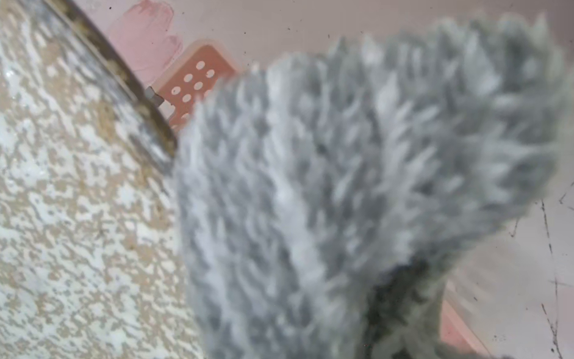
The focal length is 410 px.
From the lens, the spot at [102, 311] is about 0.131 meters away.
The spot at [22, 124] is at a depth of 0.088 meters.
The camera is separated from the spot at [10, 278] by 0.135 meters.
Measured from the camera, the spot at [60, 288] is 0.130 meters away.
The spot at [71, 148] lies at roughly 0.088 meters from the camera.
